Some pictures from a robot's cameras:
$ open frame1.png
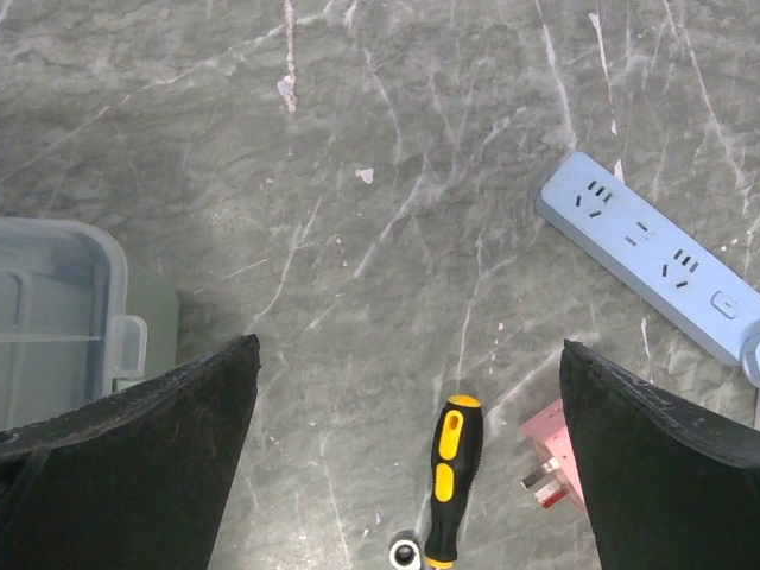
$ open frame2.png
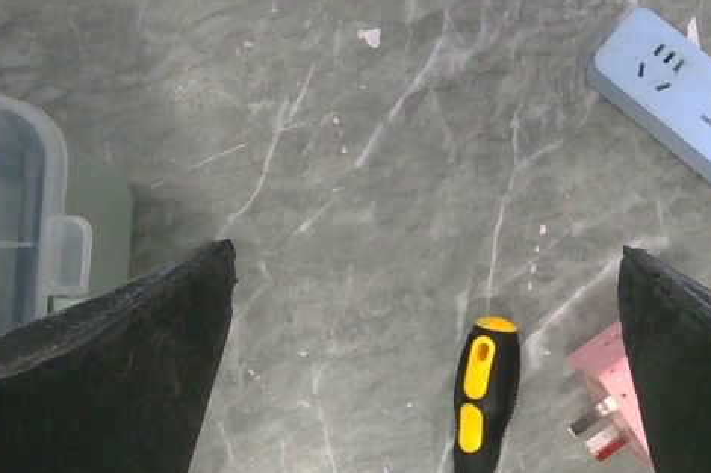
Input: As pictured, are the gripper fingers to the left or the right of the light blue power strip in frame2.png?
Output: left
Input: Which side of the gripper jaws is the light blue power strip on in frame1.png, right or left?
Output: right
